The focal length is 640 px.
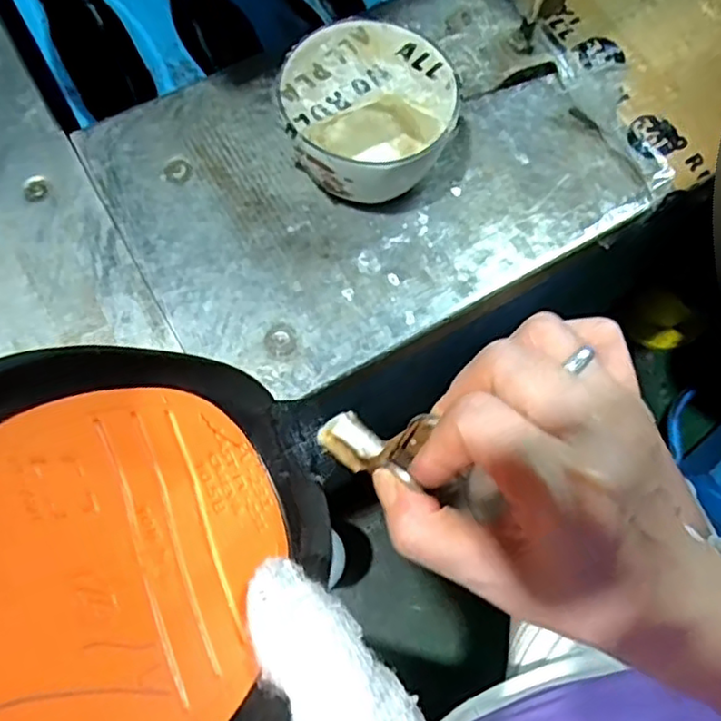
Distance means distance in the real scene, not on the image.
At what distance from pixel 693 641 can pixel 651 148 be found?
0.349 metres

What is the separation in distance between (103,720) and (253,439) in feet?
0.410

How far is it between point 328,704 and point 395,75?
34.8cm

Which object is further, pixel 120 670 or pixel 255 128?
pixel 255 128

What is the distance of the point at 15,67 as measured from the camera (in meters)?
0.457

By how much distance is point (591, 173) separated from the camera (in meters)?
0.443

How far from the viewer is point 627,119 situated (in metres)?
0.454

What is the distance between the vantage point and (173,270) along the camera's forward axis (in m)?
0.409

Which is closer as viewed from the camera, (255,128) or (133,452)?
(133,452)

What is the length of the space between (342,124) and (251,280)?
124 millimetres

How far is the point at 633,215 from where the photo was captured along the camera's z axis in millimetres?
427

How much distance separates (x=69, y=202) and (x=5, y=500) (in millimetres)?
334

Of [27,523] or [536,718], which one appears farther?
[536,718]

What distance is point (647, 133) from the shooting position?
453mm

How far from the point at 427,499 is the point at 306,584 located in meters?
0.051

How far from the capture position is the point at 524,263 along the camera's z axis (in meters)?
0.419

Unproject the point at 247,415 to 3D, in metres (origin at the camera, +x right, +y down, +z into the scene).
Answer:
(-0.043, 0.021, 0.245)

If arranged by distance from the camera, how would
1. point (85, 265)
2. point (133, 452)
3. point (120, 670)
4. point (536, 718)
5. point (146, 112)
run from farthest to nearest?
point (146, 112) → point (85, 265) → point (536, 718) → point (133, 452) → point (120, 670)

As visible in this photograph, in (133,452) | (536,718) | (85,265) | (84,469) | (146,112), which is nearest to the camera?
(84,469)

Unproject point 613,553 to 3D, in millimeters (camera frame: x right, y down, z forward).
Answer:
(75, 57, 189)

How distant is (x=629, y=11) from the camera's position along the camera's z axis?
1.622 ft

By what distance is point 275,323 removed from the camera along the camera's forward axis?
0.398 meters

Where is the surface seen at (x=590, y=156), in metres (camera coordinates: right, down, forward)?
(0.161, -0.142, 0.450)
